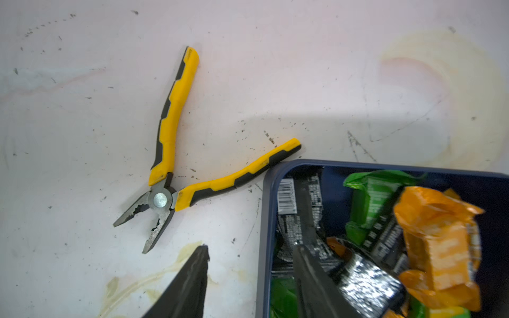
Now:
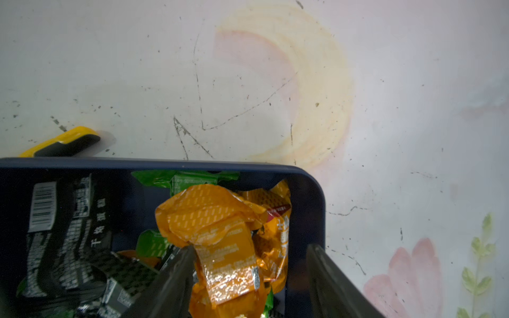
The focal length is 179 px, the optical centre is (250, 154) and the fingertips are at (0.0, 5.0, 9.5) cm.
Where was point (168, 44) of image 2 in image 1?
[341, 73]
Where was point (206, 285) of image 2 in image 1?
[433, 271]
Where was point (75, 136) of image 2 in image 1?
[293, 145]
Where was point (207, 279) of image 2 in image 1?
[435, 266]
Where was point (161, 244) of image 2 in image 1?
[361, 234]
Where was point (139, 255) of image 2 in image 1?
[354, 240]
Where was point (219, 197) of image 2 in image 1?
[436, 197]
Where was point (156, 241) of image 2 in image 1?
[356, 231]
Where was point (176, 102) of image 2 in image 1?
[349, 119]
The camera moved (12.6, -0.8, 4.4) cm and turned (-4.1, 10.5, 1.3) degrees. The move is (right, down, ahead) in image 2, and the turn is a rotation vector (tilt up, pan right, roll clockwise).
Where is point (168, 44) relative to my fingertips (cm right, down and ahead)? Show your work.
Match in image 1: (341, 73)
Lens distortion: small
With the camera's turn undone = (341, 73) rotated by (4.1, -10.5, -1.3) degrees = (303, 62)
Shift in x = 303 − 168 = 135 px
Pixels from centre = 303 − 250 = 53 px
Depth = (focal length × move right − pixels from centre × move ahead) ÷ shift = (179 × 12.6 − 53 × 4.4) ÷ 135 = (2255.4 − 233.2) ÷ 135 = 2022.2 ÷ 135 = 15.0 cm
Right of the camera ≈ -6.9 cm
Down from the camera ≈ -8.7 cm
Offset = (right, down, depth) − fingertips = (-6.9, -8.7, 15.0) − (0.0, 5.0, 9.5) = (-6.9, -13.7, 5.5) cm
Is that point where the fingertips would close? no
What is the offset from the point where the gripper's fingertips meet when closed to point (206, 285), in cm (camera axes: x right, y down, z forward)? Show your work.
Match in image 1: (433, 271)
Lens distortion: small
With the camera's turn undone = (433, 271) rotated by (4.1, -10.5, -1.3) degrees = (373, 236)
Shift in x = 373 − 206 = 167 px
Pixels from centre = 373 − 250 = 123 px
Depth = (focal length × move right − pixels from centre × move ahead) ÷ shift = (179 × 12.6 − 123 × 4.4) ÷ 167 = (2255.4 − 541.2) ÷ 167 = 1714.2 ÷ 167 = 10.3 cm
Right of the camera ≈ -2.6 cm
Down from the camera ≈ 7.1 cm
Offset = (right, down, depth) − fingertips = (-2.6, 7.1, 10.3) − (0.0, 5.0, 9.5) = (-2.6, 2.1, 0.8) cm
Is that point where the fingertips would close? no
